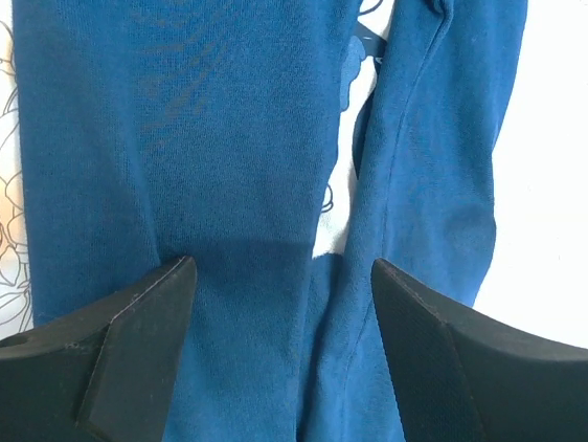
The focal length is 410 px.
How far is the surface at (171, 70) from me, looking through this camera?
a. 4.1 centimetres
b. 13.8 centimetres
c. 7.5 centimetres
b
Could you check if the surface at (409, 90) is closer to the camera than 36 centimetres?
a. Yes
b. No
a
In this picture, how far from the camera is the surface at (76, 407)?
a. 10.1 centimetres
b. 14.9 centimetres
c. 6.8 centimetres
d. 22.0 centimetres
c
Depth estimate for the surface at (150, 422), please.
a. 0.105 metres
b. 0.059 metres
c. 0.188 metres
a
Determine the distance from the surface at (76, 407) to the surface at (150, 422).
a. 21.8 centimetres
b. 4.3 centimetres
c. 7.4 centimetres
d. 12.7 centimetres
b
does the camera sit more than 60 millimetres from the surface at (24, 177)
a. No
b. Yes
b
